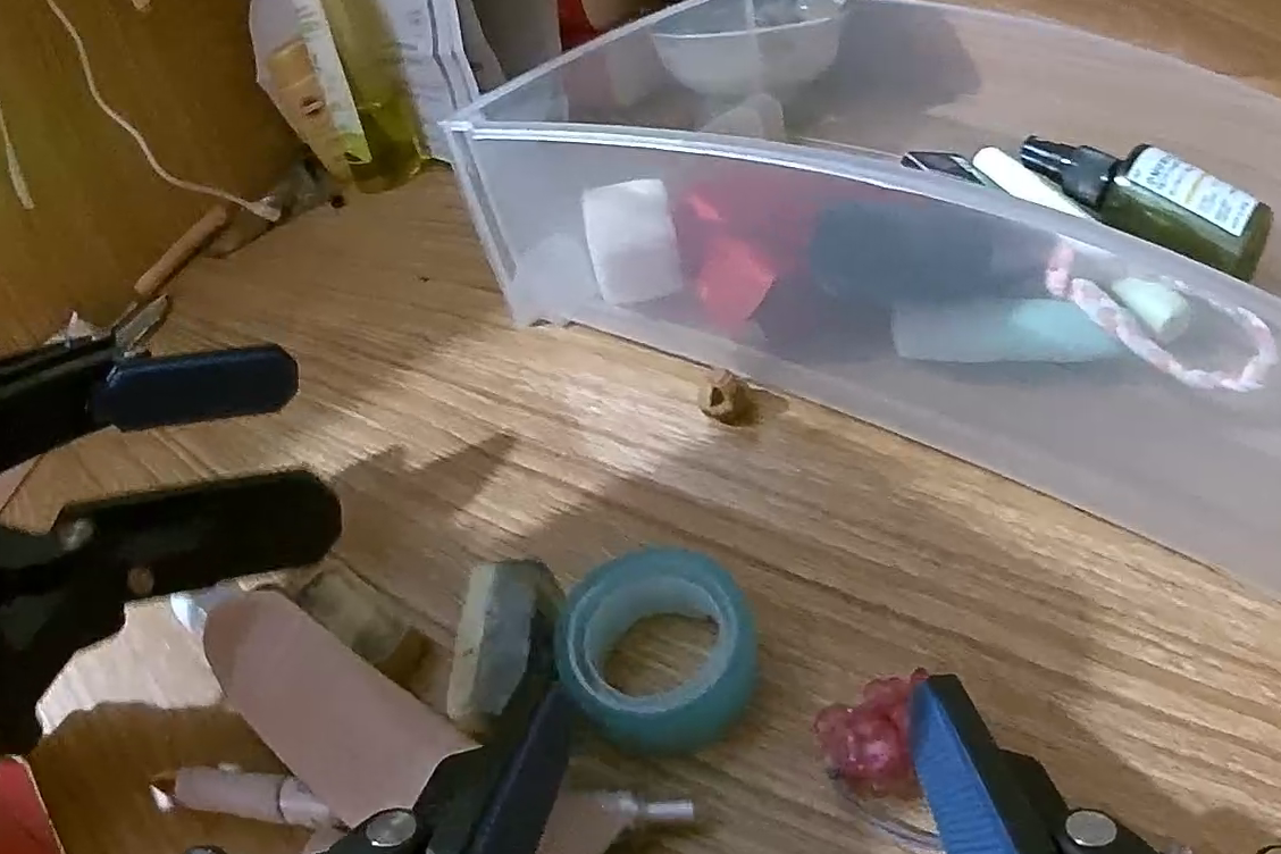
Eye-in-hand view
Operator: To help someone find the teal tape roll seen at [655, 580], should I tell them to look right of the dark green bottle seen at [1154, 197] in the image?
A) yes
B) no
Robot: B
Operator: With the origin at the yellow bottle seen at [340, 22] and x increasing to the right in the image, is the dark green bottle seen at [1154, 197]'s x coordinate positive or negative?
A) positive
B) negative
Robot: A
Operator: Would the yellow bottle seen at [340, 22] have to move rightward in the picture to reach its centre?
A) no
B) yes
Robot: B
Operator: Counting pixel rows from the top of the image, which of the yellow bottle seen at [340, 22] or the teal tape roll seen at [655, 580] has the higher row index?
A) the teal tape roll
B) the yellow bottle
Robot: A
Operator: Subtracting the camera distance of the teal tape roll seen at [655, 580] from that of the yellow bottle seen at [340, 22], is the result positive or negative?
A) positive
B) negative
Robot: A
